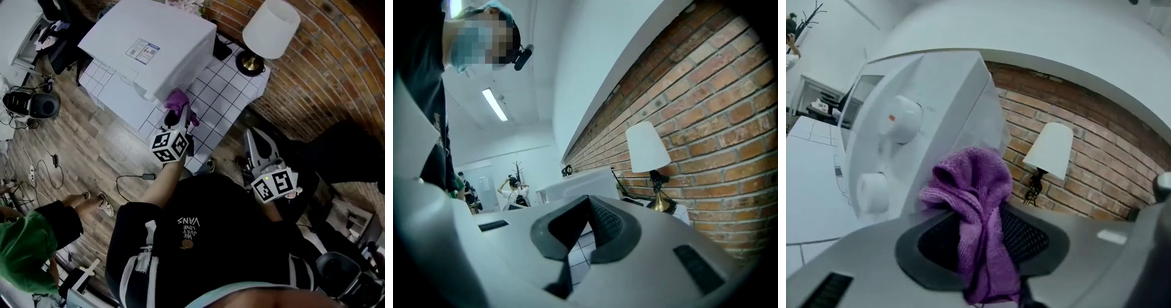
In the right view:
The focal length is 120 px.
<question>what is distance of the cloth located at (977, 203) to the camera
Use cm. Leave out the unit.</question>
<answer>9.7</answer>
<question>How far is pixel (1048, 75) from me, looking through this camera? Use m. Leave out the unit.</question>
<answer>0.509</answer>
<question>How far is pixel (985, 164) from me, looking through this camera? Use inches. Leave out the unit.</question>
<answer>4.1</answer>
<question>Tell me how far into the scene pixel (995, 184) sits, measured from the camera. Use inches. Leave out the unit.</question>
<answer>4.2</answer>
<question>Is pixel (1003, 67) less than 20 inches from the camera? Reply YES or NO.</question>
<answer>NO</answer>
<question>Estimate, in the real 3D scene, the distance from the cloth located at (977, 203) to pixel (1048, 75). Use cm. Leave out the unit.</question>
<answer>73.0</answer>
